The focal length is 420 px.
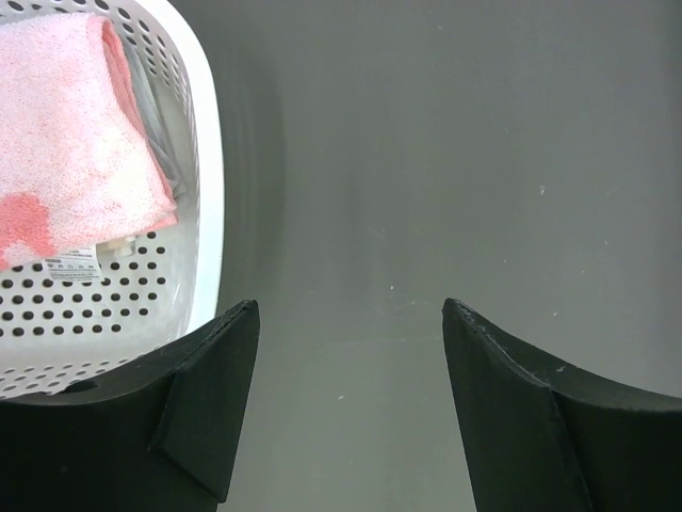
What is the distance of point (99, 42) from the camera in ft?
0.687

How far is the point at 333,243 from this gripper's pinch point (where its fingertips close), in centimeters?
17.1

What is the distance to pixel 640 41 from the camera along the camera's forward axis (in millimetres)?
370

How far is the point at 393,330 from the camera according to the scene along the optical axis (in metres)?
0.328

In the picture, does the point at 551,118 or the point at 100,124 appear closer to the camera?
the point at 100,124

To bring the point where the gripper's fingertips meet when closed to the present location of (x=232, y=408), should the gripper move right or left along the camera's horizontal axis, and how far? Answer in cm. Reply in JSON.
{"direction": "left", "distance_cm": 3.3}

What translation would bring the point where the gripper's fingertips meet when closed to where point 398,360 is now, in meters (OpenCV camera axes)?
(0.040, 0.062, 0.179)

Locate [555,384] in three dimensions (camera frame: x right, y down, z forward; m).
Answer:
(0.039, 0.024, 0.077)

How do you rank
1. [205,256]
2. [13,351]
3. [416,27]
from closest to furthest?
1. [205,256]
2. [13,351]
3. [416,27]

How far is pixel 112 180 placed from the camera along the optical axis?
0.227m

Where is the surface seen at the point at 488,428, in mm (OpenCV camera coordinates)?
(34, 41, 99)

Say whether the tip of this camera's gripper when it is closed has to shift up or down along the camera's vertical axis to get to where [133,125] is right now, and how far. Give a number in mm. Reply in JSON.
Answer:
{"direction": "up", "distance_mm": 91}

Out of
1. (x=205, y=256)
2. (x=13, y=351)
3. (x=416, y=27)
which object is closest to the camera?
(x=205, y=256)

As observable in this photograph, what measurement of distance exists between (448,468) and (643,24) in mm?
425

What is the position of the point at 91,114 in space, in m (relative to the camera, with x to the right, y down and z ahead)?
(-0.134, -0.074, 0.216)

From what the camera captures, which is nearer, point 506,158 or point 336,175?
point 336,175

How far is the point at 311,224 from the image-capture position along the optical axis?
314mm

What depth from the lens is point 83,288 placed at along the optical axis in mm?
281

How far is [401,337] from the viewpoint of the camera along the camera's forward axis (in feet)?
1.079

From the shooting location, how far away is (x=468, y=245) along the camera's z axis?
33.9 cm

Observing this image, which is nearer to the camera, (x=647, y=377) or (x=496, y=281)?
(x=496, y=281)

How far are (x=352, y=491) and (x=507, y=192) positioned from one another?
27.1 centimetres

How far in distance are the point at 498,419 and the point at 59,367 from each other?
28.1 cm

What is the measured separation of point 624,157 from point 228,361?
398mm

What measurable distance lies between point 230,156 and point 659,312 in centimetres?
39.9

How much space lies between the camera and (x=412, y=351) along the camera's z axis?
33.1 centimetres

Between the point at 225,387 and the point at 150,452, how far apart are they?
0.039 m
